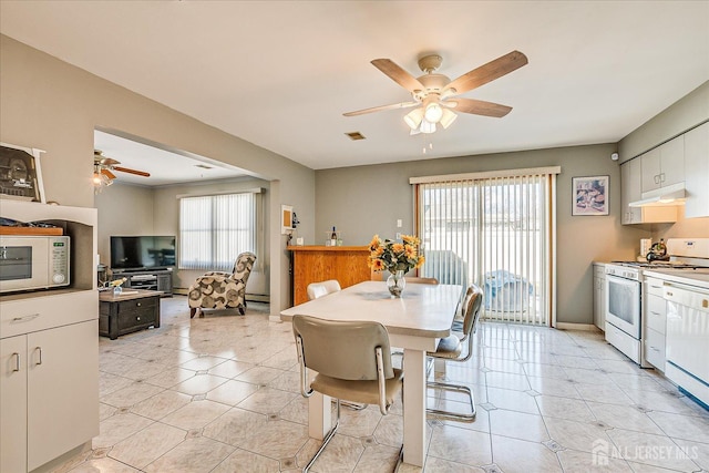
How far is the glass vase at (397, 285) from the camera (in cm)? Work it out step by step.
Edge pixels: (397, 271), (397, 297)
Real span ≈ 20.7 cm
Apparent span = 297 − 271 = 26 px
Focal length ≈ 320 px
Depth = focal length × real span / apparent span = 320 × 20.7 / 26 = 254.8 cm
